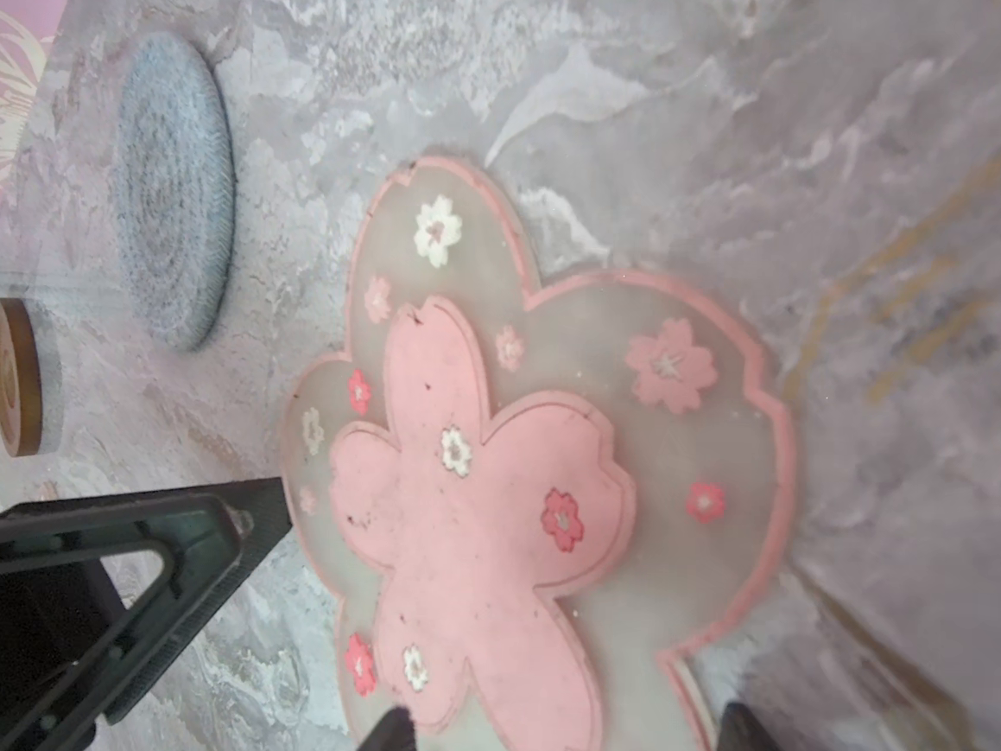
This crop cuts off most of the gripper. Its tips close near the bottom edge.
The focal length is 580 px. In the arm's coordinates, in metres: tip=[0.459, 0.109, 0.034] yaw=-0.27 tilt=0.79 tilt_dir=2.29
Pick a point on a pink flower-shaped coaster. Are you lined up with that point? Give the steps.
Pink flower-shaped coaster: pixel (537, 450)
Going straight down, the gripper lands at: (620, 690)
Offset right in the picture ≈ -0.019 m
Offset up in the picture ≈ 0.040 m
Picture right, in the arm's axes = (cos(yaw), sin(yaw)) = (cos(-0.27), sin(-0.27)) = (0.964, -0.267)
Picture up, in the arm's axes = (-sin(yaw), cos(yaw)) = (0.267, 0.964)
Move = offset right · picture right + offset up · picture up = -0.019 · (0.964, -0.267) + 0.040 · (0.267, 0.964) = (-0.008, 0.044) m
Target = tip + move = (0.459, 0.109) + (-0.008, 0.044) = (0.451, 0.153) m
Length of the move = √((-0.008)² + 0.044²) = 0.045 m
Lined up (within 0.02 m)? 0.045 ≥ 0.02, so no
